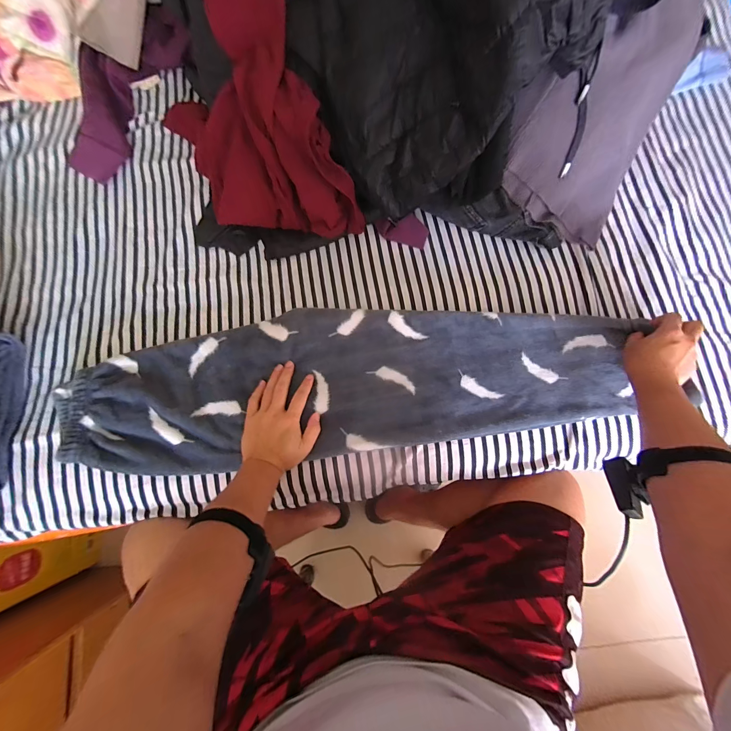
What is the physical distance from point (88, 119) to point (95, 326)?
0.440 m

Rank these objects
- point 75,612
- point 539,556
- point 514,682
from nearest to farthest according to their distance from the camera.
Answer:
point 514,682 → point 539,556 → point 75,612

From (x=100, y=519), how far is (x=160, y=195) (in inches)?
23.77

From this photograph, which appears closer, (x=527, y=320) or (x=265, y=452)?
(x=265, y=452)

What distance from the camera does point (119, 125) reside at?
0.645 meters

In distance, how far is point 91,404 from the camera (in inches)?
18.82

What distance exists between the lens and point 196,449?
0.482 metres

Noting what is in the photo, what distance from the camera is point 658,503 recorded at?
34.1 centimetres

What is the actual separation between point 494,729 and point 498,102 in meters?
0.647

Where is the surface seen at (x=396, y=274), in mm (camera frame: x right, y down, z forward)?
(57, -169, 581)

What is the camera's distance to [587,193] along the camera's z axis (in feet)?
1.791

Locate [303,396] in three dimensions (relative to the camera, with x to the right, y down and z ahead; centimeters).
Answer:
(-10.0, 5.0, 50.9)

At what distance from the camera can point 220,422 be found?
49.8cm

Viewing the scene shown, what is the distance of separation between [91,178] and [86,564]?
0.930m

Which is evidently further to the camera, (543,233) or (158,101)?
(158,101)

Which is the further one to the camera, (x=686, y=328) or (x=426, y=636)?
(x=686, y=328)

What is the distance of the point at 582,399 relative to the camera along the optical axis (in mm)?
499

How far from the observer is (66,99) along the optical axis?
2.178 feet

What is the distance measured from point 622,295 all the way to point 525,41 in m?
0.435

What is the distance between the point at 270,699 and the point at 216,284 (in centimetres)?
60.4

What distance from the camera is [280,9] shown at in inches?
17.43

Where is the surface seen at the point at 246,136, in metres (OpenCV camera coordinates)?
(-0.191, -0.367, 0.502)

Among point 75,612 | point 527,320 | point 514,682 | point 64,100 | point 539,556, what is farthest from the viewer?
point 75,612
